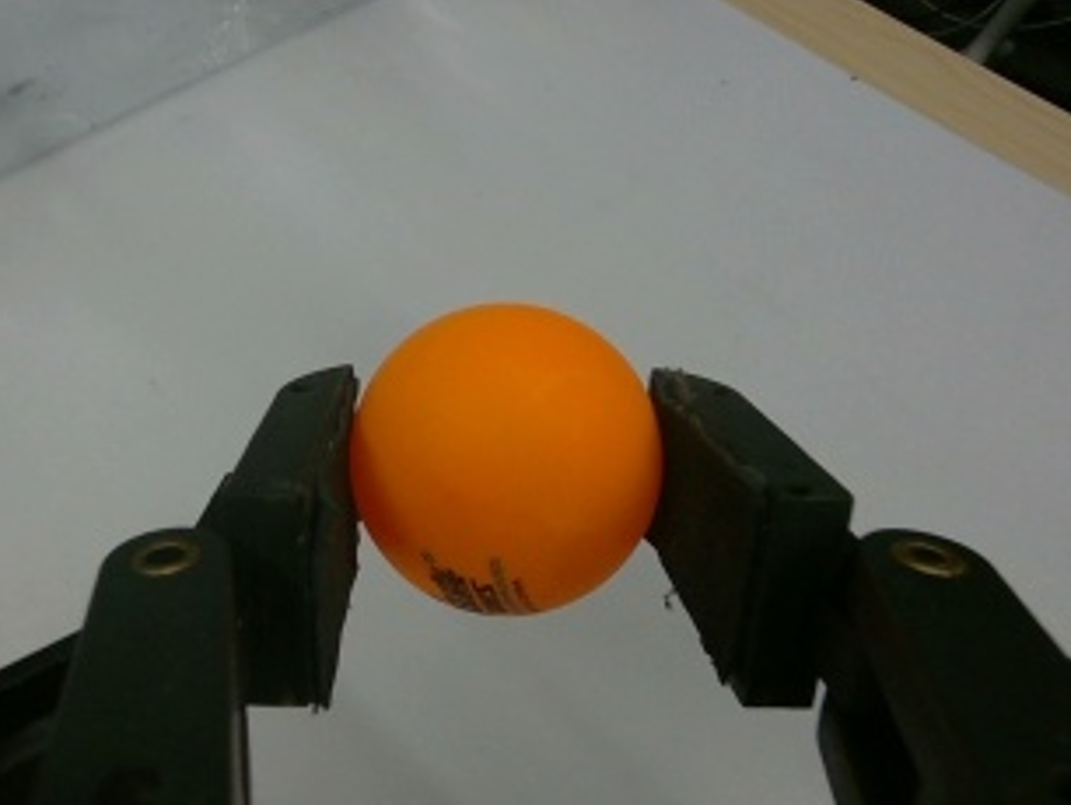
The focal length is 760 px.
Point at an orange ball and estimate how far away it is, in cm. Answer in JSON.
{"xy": [505, 446], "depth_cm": 7.1}
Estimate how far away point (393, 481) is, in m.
0.077
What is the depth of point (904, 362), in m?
0.245
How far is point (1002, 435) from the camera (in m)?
0.234
